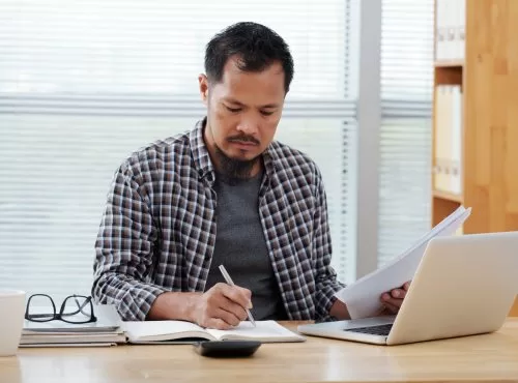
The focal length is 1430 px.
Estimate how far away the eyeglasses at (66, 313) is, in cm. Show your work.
Opposite edges: (25, 308), (94, 309)
True span: about 14.7 cm
Apparent span = sqrt((94 - 25)^2 + (309 - 308)^2) = 69 px
Depth = focal length * true span / apparent span = 1430 * 14.7 / 69 = 304.7 cm
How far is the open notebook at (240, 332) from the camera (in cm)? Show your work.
Opposite edges: (123, 331), (296, 332)
True span: about 35.8 cm
Apparent span = sqrt((296 - 123)^2 + (332 - 331)^2) = 173 px
Depth = focal length * true span / apparent span = 1430 * 35.8 / 173 = 295.9 cm
